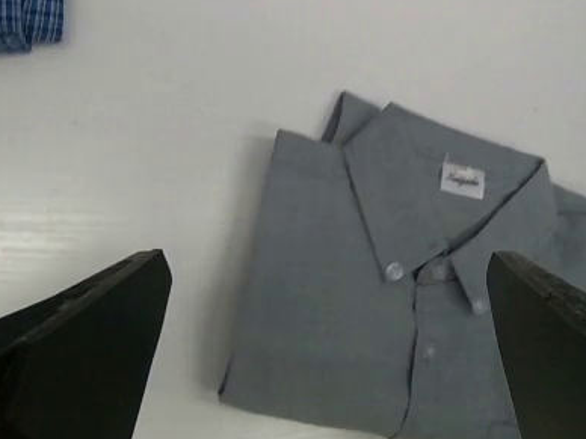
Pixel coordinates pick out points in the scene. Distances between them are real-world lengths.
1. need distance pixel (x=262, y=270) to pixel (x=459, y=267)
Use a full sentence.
The vector from pixel (x=262, y=270) to pixel (x=459, y=267) has a length of 14.4 cm.
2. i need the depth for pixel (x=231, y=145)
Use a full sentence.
The estimated depth of pixel (x=231, y=145) from the camera is 41.0 cm.
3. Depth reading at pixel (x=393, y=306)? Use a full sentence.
Pixel (x=393, y=306) has a depth from the camera of 41.1 cm.
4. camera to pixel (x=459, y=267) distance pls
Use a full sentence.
The image puts pixel (x=459, y=267) at a depth of 41.8 cm.
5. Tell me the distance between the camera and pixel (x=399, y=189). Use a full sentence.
Along the camera's viewing axis, pixel (x=399, y=189) is 41.9 cm out.
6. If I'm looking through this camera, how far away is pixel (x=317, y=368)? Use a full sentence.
The z-distance from the camera to pixel (x=317, y=368) is 38.9 cm.
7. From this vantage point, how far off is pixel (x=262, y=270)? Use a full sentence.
Pixel (x=262, y=270) sits 38.2 cm from the camera.
